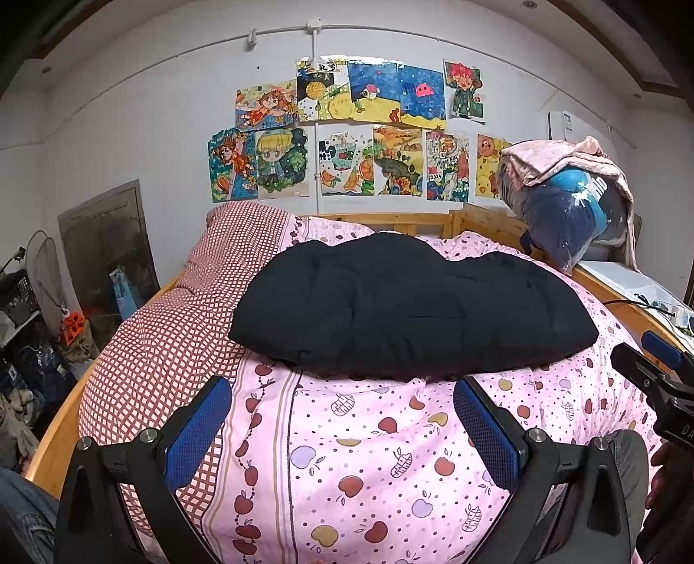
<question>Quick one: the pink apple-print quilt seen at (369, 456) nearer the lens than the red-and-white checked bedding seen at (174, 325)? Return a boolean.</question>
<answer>true</answer>
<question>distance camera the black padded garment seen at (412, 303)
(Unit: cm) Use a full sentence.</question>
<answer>The black padded garment seen at (412, 303) appears at a camera distance of 26.9 cm.</answer>
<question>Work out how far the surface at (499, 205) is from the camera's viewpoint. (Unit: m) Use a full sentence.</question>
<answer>Relative to the camera, the surface at (499, 205) sits at a depth of 1.248 m.</answer>
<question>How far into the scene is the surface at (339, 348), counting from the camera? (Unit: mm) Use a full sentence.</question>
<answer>The camera is separated from the surface at (339, 348) by 247 mm.</answer>
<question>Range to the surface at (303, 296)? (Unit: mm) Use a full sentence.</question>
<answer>From where the picture was taken, the surface at (303, 296) is about 274 mm away.</answer>
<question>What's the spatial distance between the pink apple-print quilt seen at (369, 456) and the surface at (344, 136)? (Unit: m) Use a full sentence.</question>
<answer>The real-world distance between the pink apple-print quilt seen at (369, 456) and the surface at (344, 136) is approximately 1.244 m.</answer>
